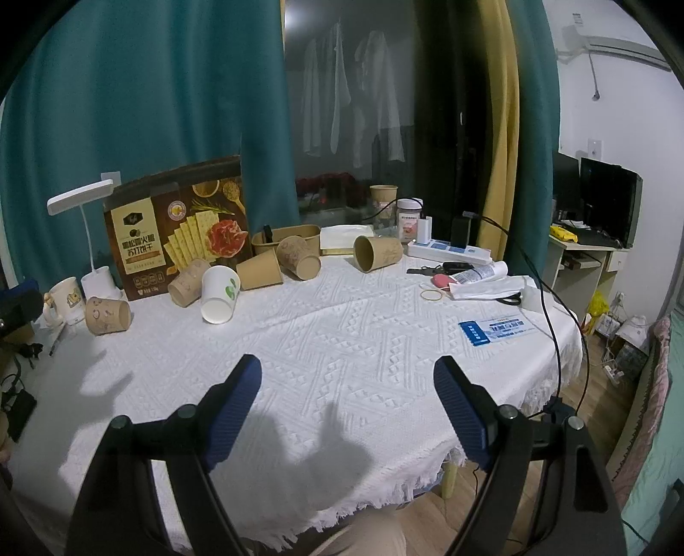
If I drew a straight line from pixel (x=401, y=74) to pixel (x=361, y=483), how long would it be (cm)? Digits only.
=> 133.7
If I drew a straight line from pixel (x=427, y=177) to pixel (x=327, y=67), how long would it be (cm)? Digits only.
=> 68.6
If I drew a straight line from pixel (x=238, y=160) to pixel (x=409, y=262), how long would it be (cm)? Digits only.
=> 42.9
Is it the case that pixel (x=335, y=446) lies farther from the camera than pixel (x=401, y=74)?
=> no
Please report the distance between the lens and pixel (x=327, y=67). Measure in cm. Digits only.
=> 76.5
